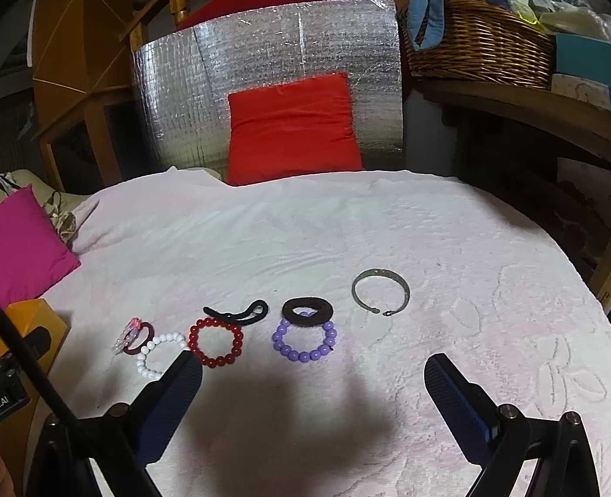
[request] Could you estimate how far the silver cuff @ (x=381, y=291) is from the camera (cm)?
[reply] 28.2
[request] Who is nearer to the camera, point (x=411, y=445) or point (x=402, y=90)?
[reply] point (x=411, y=445)
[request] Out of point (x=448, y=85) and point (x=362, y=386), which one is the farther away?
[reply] point (x=448, y=85)
